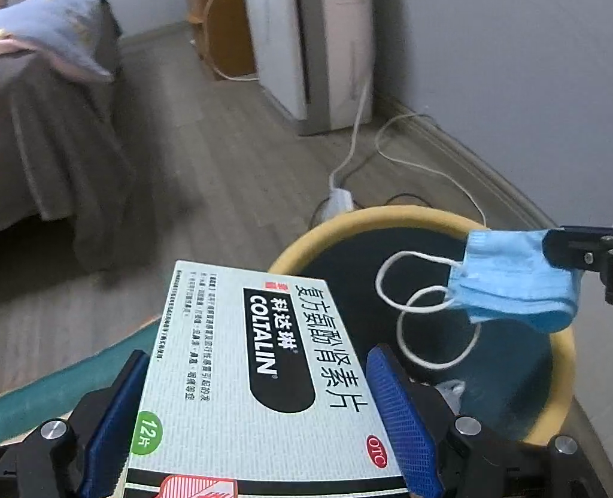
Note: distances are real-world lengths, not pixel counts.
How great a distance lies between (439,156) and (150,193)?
71.0cm

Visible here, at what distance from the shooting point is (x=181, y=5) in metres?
2.345

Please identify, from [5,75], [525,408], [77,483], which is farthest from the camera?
[5,75]

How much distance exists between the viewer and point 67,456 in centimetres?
5.7

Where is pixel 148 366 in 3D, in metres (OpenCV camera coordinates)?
(-0.043, 0.032, 0.091)

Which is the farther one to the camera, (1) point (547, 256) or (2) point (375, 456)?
(1) point (547, 256)

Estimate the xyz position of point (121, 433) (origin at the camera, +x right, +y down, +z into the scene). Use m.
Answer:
(-0.045, 0.046, 0.074)

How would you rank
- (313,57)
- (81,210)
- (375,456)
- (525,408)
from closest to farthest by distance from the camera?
(375,456), (525,408), (81,210), (313,57)

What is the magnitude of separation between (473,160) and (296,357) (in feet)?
2.553

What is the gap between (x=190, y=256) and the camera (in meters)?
0.674

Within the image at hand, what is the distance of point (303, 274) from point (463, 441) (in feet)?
0.797

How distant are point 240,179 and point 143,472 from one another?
82.1 cm

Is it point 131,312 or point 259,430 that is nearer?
point 259,430

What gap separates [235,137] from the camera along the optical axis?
998 millimetres

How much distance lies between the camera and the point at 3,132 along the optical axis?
448mm

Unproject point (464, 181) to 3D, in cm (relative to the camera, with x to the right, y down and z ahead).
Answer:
(36.5, -15.4, 78.1)

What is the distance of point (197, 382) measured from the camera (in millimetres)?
91

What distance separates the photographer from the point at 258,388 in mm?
96

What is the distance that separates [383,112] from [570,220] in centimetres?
62.8

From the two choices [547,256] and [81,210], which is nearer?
[547,256]

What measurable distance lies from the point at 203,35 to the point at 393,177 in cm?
100.2

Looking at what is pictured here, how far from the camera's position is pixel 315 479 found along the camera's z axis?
0.071m

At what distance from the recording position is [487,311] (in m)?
0.177
